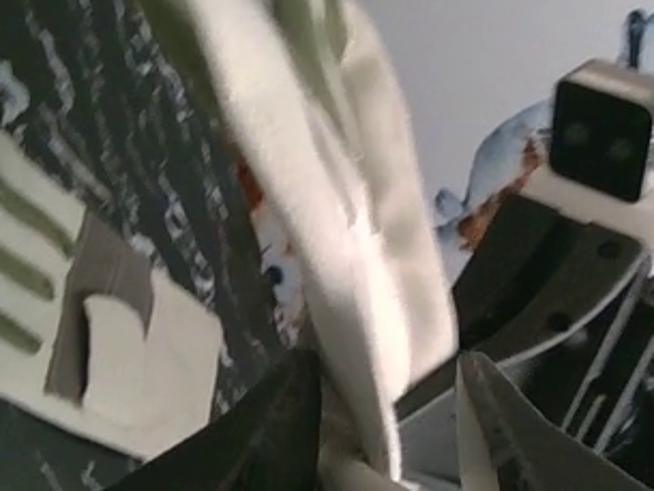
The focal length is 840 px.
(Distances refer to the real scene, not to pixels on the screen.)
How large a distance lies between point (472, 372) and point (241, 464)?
5.0 cm

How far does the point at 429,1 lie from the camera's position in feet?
2.458

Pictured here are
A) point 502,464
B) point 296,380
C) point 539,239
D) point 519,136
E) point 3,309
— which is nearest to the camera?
point 502,464

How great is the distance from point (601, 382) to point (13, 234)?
0.333m

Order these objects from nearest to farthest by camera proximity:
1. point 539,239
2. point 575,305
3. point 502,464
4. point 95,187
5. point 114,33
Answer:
1. point 502,464
2. point 575,305
3. point 539,239
4. point 95,187
5. point 114,33

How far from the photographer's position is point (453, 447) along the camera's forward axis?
0.800 ft

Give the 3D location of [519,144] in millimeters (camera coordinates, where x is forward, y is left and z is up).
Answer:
(743, -173, 90)

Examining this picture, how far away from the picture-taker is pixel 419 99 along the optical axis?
76.8 centimetres

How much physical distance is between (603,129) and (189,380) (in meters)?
0.390

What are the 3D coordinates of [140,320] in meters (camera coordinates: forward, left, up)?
(0.562, 0.122, -0.050)

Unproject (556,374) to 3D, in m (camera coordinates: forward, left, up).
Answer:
(0.272, -0.076, -0.043)

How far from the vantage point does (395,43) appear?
0.767m

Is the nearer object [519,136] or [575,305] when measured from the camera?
[575,305]

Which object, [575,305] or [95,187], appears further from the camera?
[95,187]

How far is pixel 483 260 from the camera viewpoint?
28.3cm

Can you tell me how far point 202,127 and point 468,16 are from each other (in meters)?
0.252

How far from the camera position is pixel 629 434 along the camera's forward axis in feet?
1.160

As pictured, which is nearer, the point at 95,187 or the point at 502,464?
the point at 502,464

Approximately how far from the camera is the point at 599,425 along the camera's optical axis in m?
0.278

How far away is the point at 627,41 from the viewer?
0.696 meters

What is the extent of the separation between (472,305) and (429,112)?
1.709 ft

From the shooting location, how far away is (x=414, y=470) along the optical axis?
9.25 inches

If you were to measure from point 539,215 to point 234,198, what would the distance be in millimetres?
485
